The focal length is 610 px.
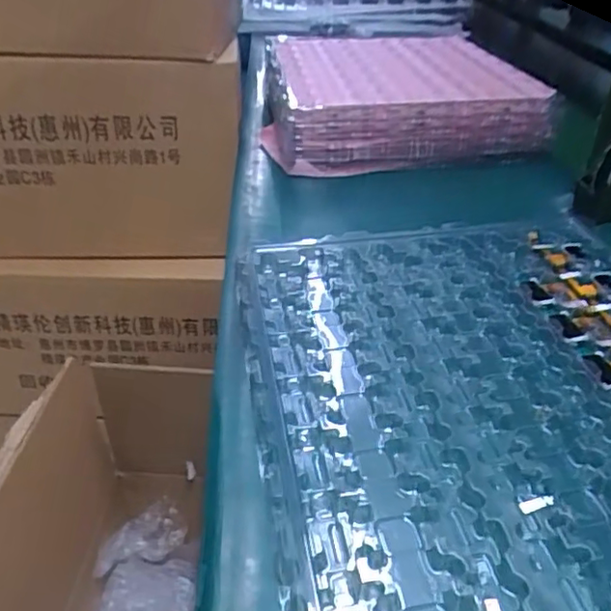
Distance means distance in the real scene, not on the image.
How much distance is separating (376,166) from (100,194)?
1.207 ft

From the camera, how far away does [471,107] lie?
2.208 feet

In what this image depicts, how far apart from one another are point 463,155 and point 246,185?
0.25m

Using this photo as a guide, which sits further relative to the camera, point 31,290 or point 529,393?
point 31,290

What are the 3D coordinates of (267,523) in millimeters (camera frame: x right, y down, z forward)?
(-18, 106, 297)

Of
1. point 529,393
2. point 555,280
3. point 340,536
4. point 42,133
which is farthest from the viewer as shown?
point 42,133

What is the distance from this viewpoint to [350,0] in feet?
4.85

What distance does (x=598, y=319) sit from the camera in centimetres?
43.5

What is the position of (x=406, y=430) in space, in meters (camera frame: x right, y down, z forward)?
(0.057, 0.071, 0.346)

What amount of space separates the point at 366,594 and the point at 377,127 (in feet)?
1.67

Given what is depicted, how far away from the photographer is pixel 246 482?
0.32 m

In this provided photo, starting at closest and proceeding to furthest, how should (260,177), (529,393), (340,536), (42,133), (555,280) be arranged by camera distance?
(340,536) < (529,393) < (555,280) < (260,177) < (42,133)

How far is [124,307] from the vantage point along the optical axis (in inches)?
33.27

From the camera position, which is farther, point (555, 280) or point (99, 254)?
point (99, 254)

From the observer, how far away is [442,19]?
1.46 meters

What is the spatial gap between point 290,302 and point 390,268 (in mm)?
97

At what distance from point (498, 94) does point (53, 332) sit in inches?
25.84

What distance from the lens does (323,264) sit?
493mm

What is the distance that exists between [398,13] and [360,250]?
3.951ft

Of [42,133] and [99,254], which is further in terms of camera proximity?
[99,254]

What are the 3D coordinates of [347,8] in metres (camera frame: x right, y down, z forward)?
(0.101, -0.706, 1.462)

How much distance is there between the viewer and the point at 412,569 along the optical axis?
10.90 inches

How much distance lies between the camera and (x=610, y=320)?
17.07 inches
